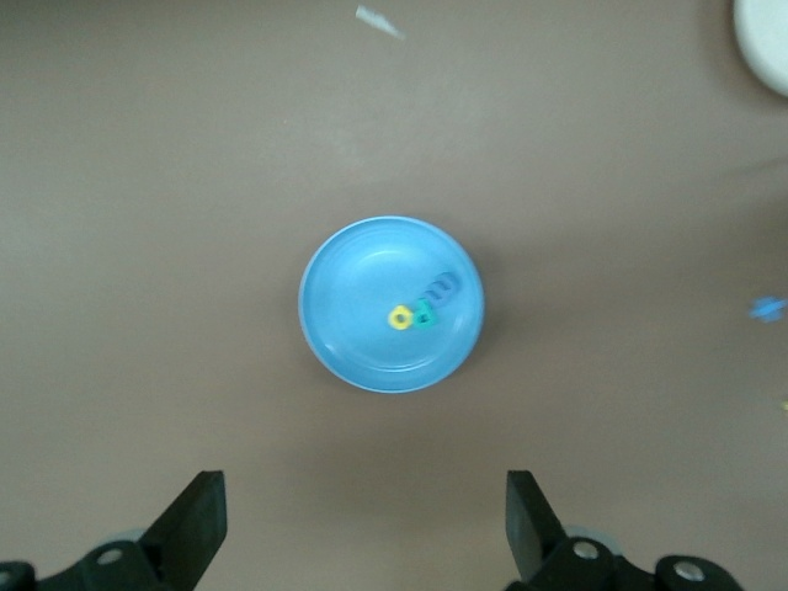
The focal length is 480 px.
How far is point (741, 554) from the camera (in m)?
0.61
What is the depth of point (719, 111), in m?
0.49
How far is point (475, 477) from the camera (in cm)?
59.3
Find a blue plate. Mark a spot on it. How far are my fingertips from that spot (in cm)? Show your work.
Where the fingertips would meet: at (367, 481), depth ≈ 16.4 cm
Blue plate: at (392, 296), depth ≈ 53.6 cm
Ahead = object depth - fingertip depth = 53.6 - 16.4 = 37.2 cm
Right of the fingertips ≈ 0.4 cm
Down from the fingertips ≈ -6.8 cm
Total distance = √(ahead² + right² + down²) = √(37.2² + 0.4² + (-6.8)²) = 37.8 cm
